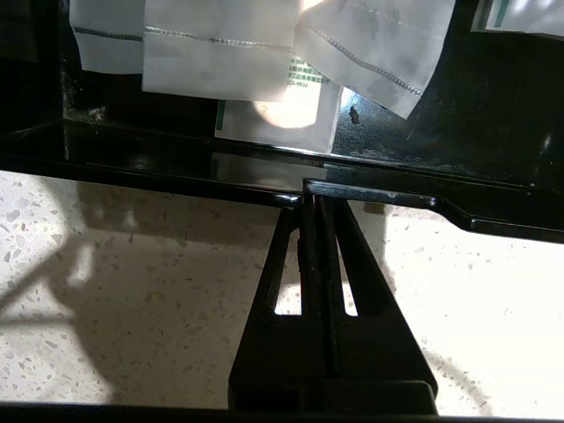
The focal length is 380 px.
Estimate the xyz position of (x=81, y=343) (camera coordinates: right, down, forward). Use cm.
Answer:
(-9.1, 6.0, 17.2)

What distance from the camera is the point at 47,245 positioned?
15.5 cm

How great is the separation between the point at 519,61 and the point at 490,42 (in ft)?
0.044

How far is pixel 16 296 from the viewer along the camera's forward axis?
6.38 inches

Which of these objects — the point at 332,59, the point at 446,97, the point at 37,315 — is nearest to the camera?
the point at 332,59

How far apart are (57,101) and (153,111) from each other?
0.034m

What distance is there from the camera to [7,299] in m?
0.162

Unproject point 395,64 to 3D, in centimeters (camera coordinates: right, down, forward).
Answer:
(3.3, -4.3, 11.2)

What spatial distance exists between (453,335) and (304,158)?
0.114 m

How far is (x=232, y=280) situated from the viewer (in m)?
0.165

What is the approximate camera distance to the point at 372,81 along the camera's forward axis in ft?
0.377

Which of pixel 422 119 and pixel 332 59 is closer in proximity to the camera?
pixel 332 59

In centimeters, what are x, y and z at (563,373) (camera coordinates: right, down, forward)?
(14.5, 8.3, 19.4)

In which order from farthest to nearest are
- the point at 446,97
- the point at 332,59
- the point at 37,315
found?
the point at 37,315, the point at 446,97, the point at 332,59

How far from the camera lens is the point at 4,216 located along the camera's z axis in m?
0.150

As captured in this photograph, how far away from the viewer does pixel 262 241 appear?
160mm

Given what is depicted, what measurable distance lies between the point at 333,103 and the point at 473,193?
0.059 m

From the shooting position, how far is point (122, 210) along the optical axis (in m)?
0.152

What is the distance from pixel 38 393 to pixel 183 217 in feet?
0.384

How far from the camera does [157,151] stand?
129 millimetres

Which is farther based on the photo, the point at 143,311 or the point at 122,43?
the point at 143,311

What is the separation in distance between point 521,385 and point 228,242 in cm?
16.9

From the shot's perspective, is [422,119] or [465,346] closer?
[422,119]
